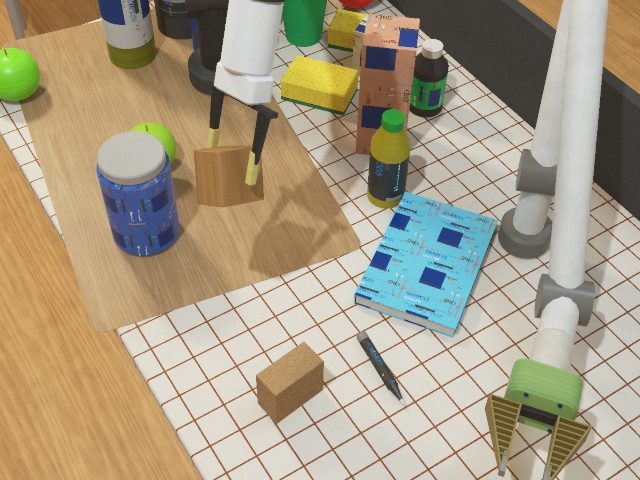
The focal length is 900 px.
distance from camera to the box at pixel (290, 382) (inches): 38.8
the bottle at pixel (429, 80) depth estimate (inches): 51.5
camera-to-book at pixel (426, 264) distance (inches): 45.4
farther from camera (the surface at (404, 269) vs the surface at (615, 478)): surface at (404, 269)
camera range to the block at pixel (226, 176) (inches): 36.9
